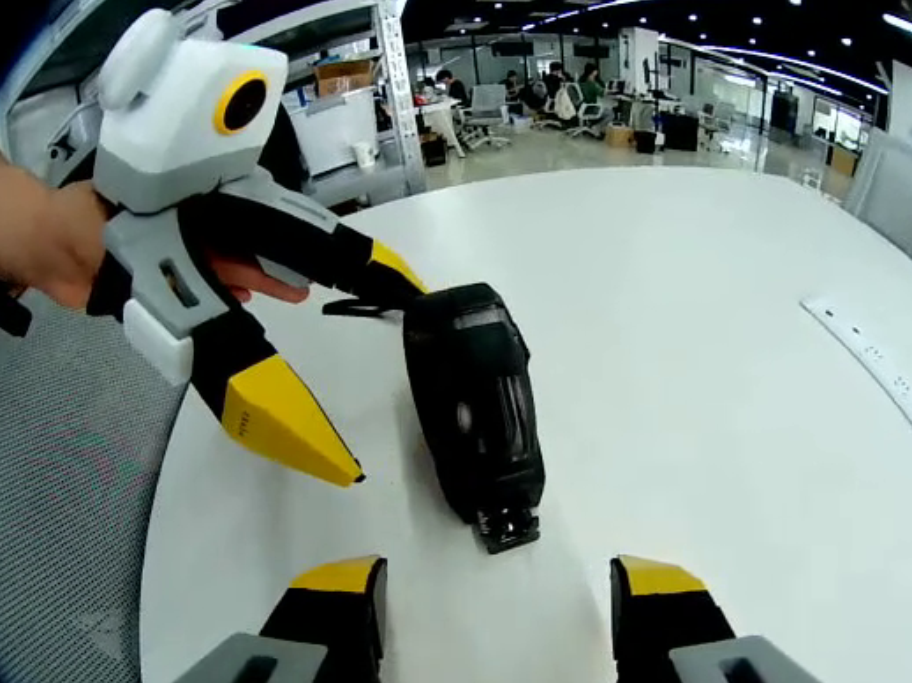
**Question:** Looking at the picture, what's the actual width of the hair clipper?
(A) 4.5 cm
(B) 8.0 cm
**Answer:** (A) 4.5 cm

**Question:** From the image, estimate how long the hair clipper really is.
(A) 17.6 cm
(B) 7.1 cm
(C) 11.2 cm
(D) 27.9 cm
**Answer:** (C) 11.2 cm

**Question:** Say the depth of the hair clipper.
(A) 13.3 cm
(B) 6.8 cm
**Answer:** (A) 13.3 cm

